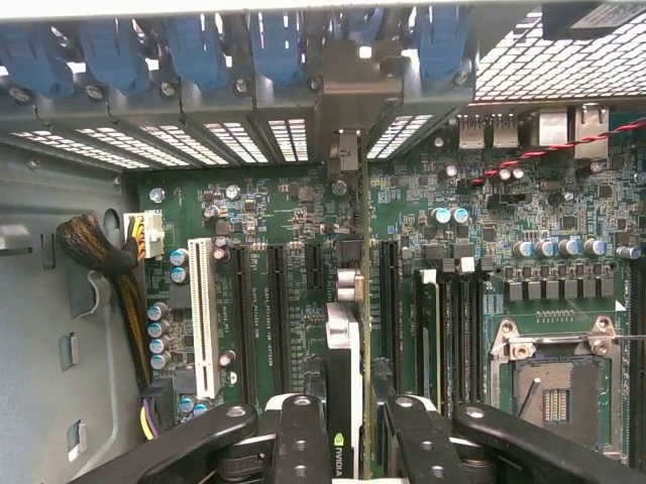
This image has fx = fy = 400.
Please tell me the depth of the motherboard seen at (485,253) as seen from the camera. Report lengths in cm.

22

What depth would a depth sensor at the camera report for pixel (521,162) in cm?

21

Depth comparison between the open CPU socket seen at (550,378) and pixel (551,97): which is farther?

open CPU socket seen at (550,378)

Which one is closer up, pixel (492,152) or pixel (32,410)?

pixel (32,410)

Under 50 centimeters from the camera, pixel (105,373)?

yes

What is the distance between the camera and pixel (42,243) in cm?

15

